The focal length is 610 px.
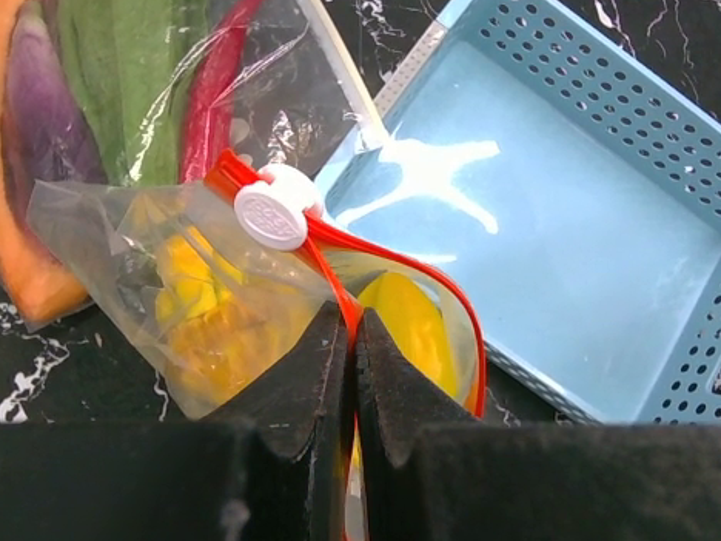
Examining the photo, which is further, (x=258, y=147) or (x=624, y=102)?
(x=624, y=102)

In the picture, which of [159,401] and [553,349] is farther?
[553,349]

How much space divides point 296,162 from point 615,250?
0.256 metres

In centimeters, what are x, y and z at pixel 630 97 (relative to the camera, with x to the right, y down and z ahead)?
(18.4, -11.8, 40.5)

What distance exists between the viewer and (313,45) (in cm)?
36.1

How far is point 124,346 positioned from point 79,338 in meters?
0.028

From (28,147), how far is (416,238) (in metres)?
0.249

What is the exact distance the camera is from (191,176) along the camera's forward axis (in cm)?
35.9

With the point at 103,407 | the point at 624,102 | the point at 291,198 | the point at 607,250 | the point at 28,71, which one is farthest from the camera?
the point at 607,250

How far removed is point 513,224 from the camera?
44.0 centimetres

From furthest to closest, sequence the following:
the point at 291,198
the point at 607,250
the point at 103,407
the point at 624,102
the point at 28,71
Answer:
the point at 607,250, the point at 624,102, the point at 103,407, the point at 28,71, the point at 291,198

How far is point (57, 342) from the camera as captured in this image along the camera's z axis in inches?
14.87

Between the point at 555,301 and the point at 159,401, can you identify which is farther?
the point at 555,301

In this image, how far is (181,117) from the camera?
1.187ft

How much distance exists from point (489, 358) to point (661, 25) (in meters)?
0.320

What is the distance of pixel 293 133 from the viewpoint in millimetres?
353

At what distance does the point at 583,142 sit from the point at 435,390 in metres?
0.416

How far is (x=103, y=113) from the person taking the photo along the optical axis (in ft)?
1.178

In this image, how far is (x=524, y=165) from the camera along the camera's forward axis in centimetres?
44.7

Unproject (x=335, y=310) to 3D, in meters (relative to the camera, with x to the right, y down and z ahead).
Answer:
(-0.006, 0.009, 0.139)

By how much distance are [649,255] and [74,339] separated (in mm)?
410

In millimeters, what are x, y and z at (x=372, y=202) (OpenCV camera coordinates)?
(8, -48, 423)

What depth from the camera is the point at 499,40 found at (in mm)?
430
